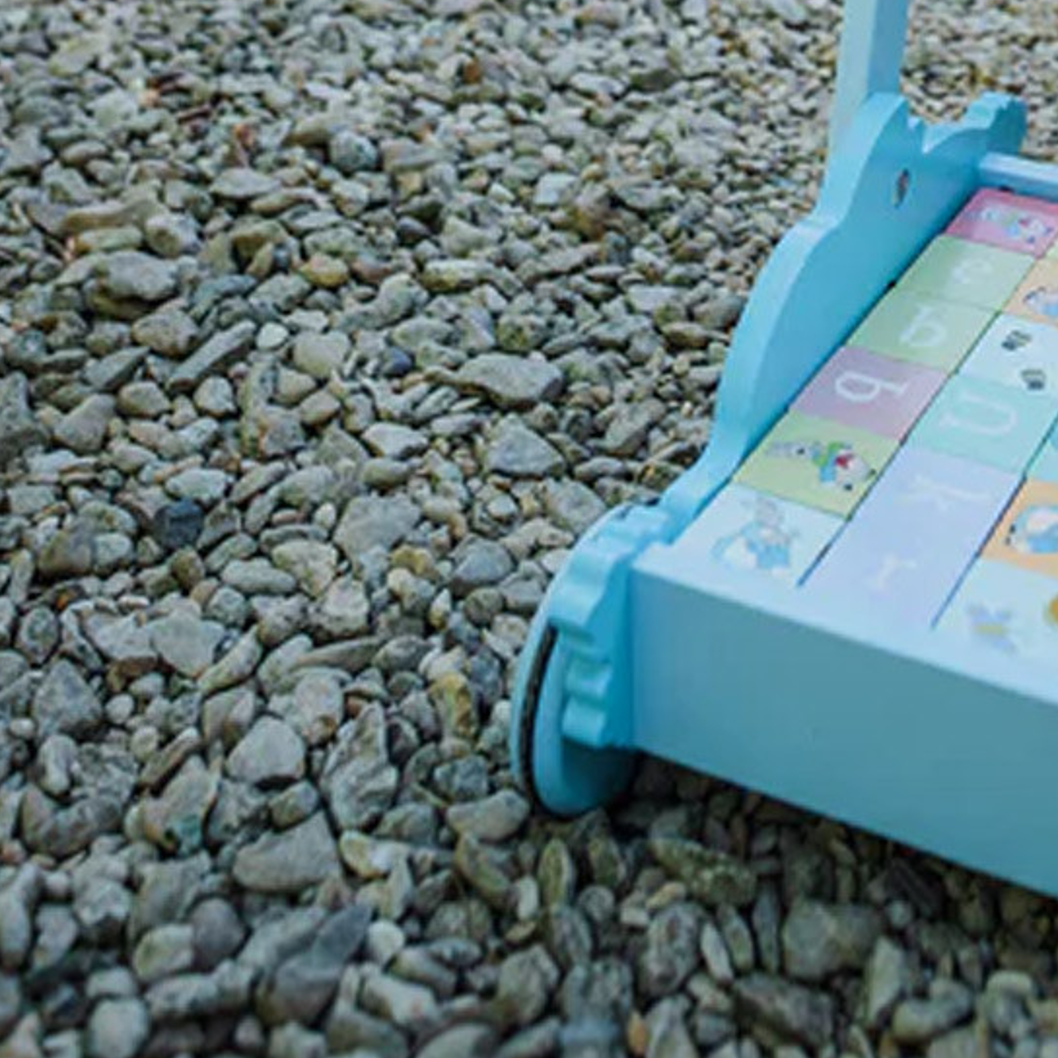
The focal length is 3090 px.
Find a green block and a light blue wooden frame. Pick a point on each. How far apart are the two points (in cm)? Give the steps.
Green block: pixel (815, 463), depth ≈ 107.8 cm
Light blue wooden frame: pixel (1041, 730), depth ≈ 96.2 cm
Gap in the image plane ≈ 10.3 cm
Depth gap = 107.8 - 96.2 = 11.6 cm
Distance = √(gap in the image plane² + depth gap²) = √(10.3² + 11.6²) = 15.5 cm
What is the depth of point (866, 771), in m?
0.996
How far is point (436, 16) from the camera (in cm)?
156.0
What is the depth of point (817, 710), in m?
0.994
